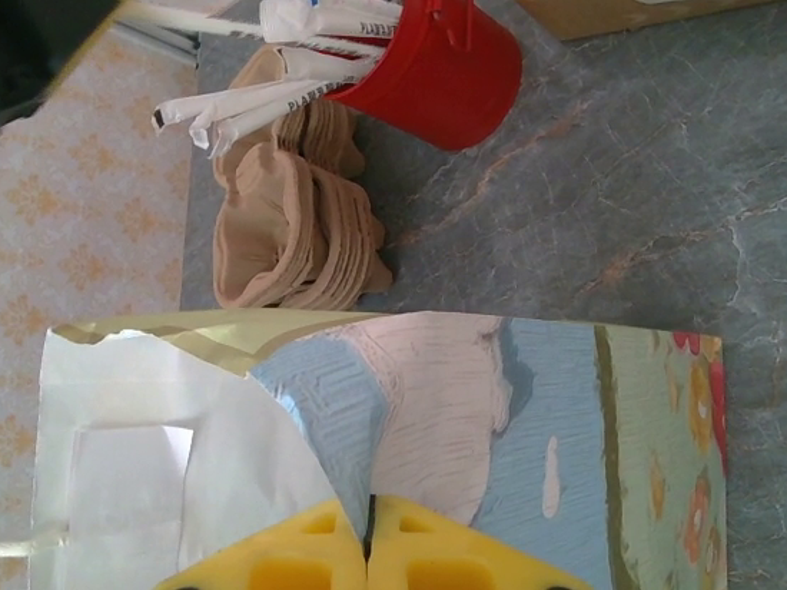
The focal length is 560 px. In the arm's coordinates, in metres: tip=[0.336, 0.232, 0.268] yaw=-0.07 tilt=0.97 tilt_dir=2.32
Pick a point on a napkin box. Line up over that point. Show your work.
Napkin box: at (601, 9)
Going straight down, the gripper lands at: (518, 493)
Error right in the image: about -0.043 m, ignoring height (the point only appears right of the landing spot because of the viewpoint)
Error up in the image: about 0.230 m
Image right, in the arm's axes = (cos(yaw), sin(yaw)) = (cos(-0.07), sin(-0.07)) = (0.998, -0.070)
Image up, in the arm's axes = (-sin(yaw), cos(yaw)) = (0.070, 0.998)
Move = error right * image right + error up * image up = -0.043 * (0.998, -0.070) + 0.230 * (0.070, 0.998) = (-0.027, 0.233) m
Goal = tip + move = (0.336, 0.232) + (-0.027, 0.233) = (0.309, 0.465) m
Distance to move = sqrt((-0.027)^2 + 0.233^2) = 0.235 m
Lined up before the move (within 0.02 m)? 0.235 >= 0.02, so no
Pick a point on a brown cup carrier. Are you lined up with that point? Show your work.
Brown cup carrier: at (299, 238)
Going straight down, the gripper lands at: (518, 493)
Error right in the image: about -0.203 m
Error up in the image: about 0.117 m
Image right, in the arm's axes = (cos(yaw), sin(yaw)) = (cos(-0.07), sin(-0.07)) = (0.998, -0.070)
Image up, in the arm's axes = (-sin(yaw), cos(yaw)) = (0.070, 0.998)
Move = error right * image right + error up * image up = -0.203 * (0.998, -0.070) + 0.117 * (0.070, 0.998) = (-0.194, 0.131) m
Goal = tip + move = (0.336, 0.232) + (-0.194, 0.131) = (0.142, 0.363) m
Distance to move = sqrt((-0.194)^2 + 0.131^2) = 0.234 m
Lined up (within 0.02 m)? 0.234 >= 0.02, so no
